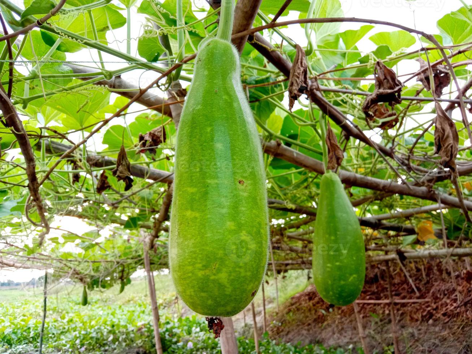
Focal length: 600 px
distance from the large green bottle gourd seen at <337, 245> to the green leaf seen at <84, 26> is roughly 61.7 cm
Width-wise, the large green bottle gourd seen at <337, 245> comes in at 9.7 cm.
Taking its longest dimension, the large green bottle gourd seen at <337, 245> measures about 26.1 cm.
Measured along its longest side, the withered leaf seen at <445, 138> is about 11.9 cm.
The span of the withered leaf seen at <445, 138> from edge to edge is 4.2 cm.
